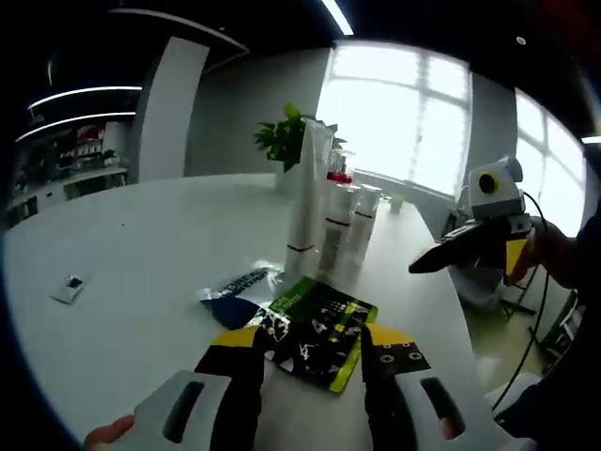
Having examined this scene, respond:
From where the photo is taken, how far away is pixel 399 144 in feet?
5.820

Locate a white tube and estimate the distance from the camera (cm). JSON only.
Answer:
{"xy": [306, 202], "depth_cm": 22.5}

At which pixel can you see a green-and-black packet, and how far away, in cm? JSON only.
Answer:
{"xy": [315, 331], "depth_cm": 16.4}

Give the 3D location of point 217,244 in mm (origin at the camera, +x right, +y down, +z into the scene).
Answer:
(-147, 13, 292)

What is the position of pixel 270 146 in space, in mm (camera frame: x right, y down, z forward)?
(-161, -372, 748)

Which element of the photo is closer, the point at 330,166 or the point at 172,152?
the point at 330,166

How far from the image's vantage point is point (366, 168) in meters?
1.997

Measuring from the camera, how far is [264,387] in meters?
0.109

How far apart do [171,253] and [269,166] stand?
2.368m

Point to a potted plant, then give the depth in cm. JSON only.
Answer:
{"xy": [282, 141], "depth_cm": 68.1}

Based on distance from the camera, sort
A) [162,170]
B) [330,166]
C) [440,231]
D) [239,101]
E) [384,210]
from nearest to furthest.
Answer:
1. [330,166]
2. [384,210]
3. [440,231]
4. [162,170]
5. [239,101]

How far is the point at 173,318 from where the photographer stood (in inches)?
5.61

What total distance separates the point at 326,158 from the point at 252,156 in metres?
2.558

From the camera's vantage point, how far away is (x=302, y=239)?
0.243 m

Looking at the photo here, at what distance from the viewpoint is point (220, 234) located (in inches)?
13.04

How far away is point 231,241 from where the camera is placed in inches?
12.26

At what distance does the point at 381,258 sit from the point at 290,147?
0.539 metres

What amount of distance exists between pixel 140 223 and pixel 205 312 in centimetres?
30.5

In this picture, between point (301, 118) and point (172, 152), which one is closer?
point (301, 118)

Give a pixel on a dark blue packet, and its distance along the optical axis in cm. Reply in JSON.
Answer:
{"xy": [237, 293], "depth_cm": 19.1}

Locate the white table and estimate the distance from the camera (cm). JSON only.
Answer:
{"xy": [141, 272], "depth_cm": 18.1}

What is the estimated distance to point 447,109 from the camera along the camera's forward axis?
140.4 cm
